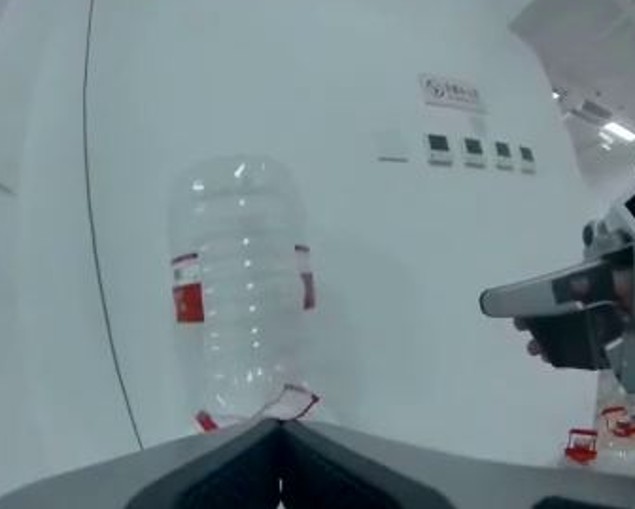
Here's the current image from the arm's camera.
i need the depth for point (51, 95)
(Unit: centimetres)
55.5 cm
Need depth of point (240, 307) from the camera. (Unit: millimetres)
375 mm
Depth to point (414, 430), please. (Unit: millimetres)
679 mm
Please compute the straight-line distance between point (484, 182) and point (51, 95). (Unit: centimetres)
130.7 cm
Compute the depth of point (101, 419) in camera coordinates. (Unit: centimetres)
48.5 cm
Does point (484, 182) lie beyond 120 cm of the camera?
no
